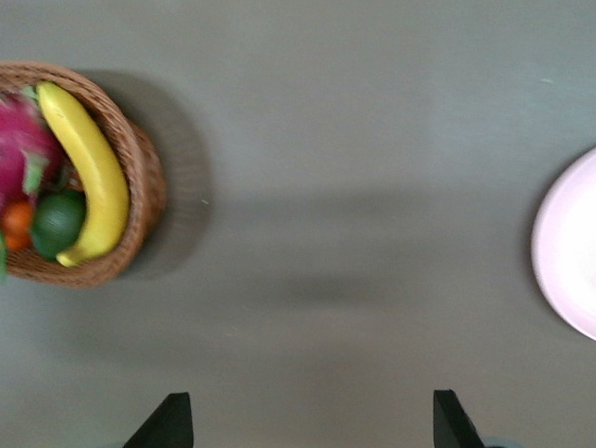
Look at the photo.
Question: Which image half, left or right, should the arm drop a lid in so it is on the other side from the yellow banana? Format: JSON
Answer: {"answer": "right"}

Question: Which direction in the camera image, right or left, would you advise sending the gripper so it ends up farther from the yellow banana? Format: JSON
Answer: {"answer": "right"}

